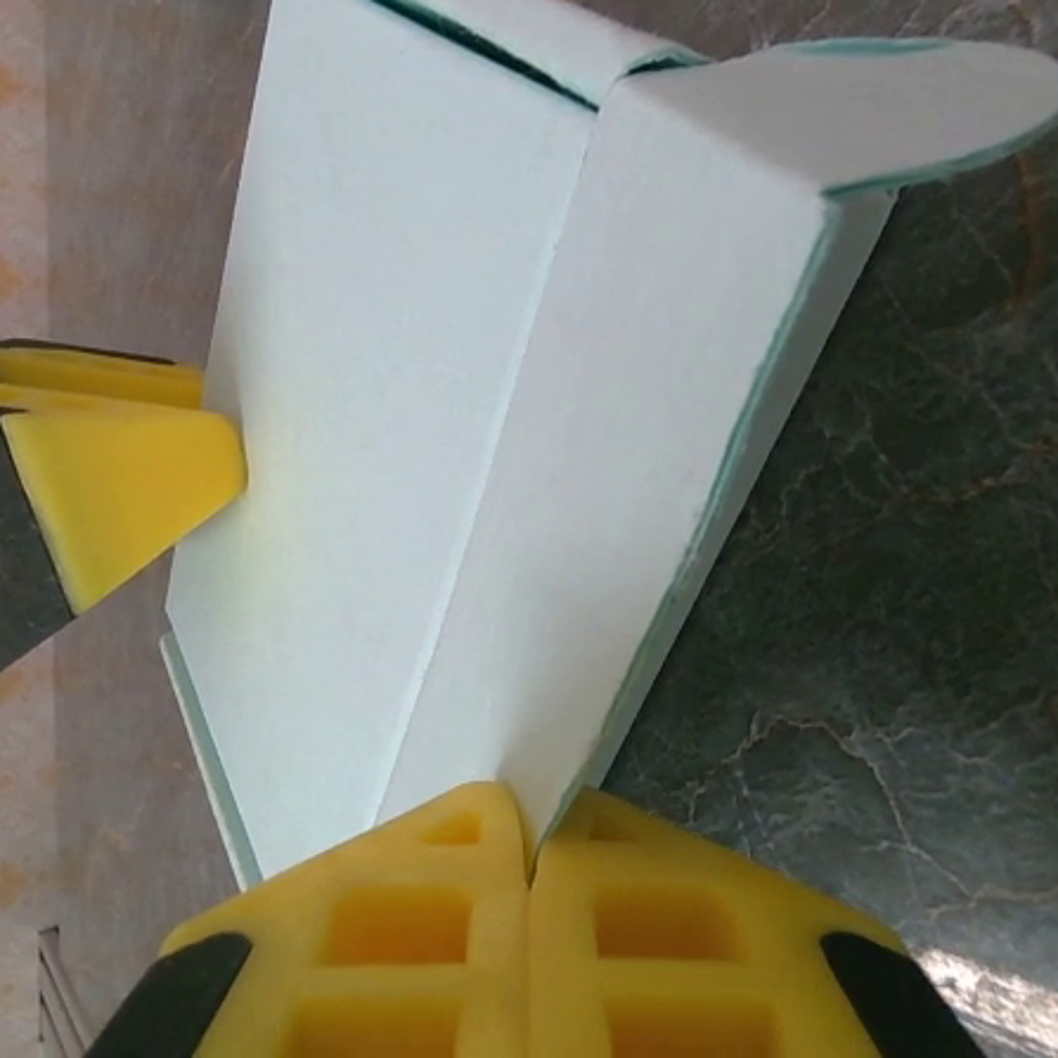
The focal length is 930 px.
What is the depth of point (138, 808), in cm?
40.9
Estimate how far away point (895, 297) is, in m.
0.108
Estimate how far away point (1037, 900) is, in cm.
9.5
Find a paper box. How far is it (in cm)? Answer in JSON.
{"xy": [694, 204], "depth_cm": 6.9}
